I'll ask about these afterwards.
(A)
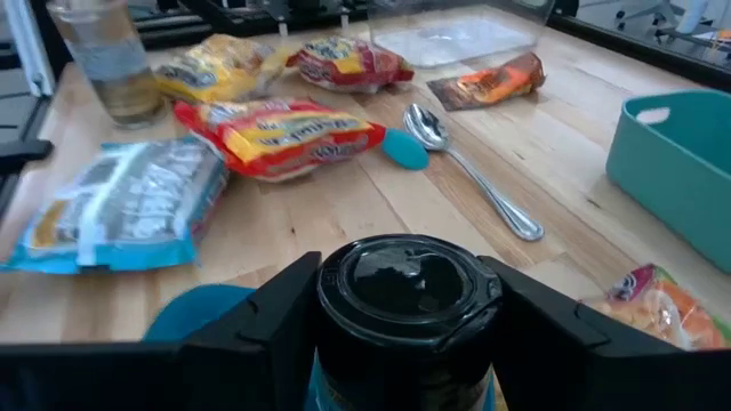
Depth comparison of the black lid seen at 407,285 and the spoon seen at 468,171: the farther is the spoon.
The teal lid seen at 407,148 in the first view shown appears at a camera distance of 13.1 inches.
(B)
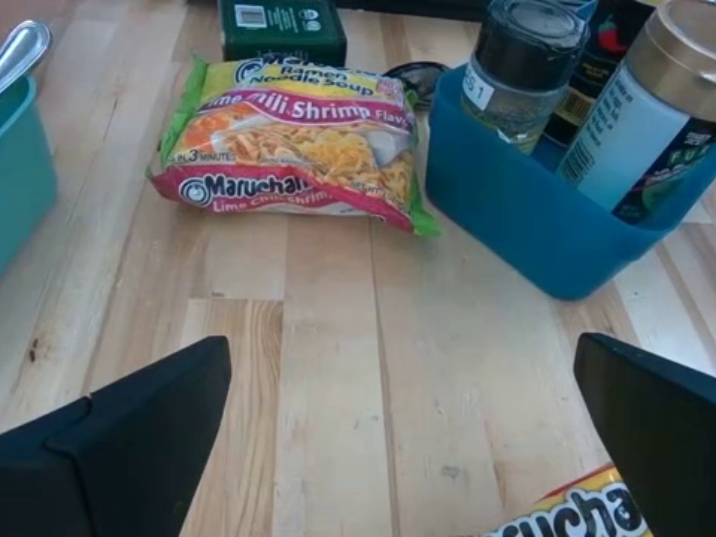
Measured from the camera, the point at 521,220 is 9.1 inches away.
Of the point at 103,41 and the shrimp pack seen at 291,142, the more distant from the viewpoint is the point at 103,41.
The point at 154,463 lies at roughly 3.0 inches from the camera.
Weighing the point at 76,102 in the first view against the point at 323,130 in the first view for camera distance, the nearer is the point at 323,130 in the first view.
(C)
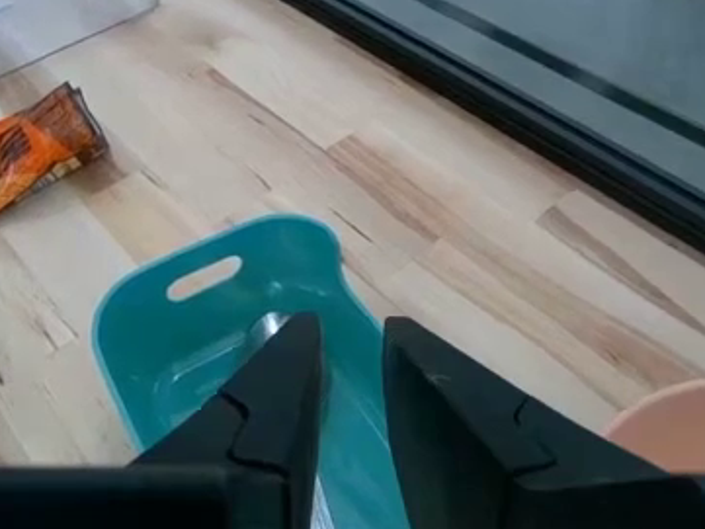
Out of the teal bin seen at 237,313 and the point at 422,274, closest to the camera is the teal bin seen at 237,313.
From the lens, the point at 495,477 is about 2.5 inches away.
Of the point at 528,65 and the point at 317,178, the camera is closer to the point at 317,178.
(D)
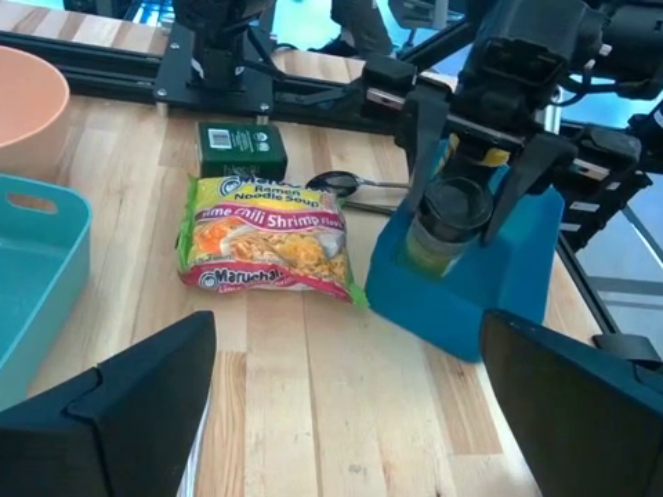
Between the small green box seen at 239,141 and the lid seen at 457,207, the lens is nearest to the lid.
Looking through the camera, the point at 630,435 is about 2.6 inches away.
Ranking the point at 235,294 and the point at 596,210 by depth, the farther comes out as the point at 596,210.
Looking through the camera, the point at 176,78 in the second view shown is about 12.8 inches away.
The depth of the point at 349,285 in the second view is 9.4 inches.
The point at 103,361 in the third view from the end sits 8.0 inches from the camera.
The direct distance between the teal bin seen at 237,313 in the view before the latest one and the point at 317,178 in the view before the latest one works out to 4.4 inches.
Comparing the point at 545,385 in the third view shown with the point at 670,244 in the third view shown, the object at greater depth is the point at 670,244 in the third view shown.
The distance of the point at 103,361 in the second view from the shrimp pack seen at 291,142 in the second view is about 5.2 inches.
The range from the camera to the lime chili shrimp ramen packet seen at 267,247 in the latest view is 13.1 inches.
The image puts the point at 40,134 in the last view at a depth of 12.2 inches.
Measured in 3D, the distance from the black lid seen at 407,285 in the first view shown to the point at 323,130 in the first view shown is 8.9 inches.
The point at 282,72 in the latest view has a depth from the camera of 21.7 inches.
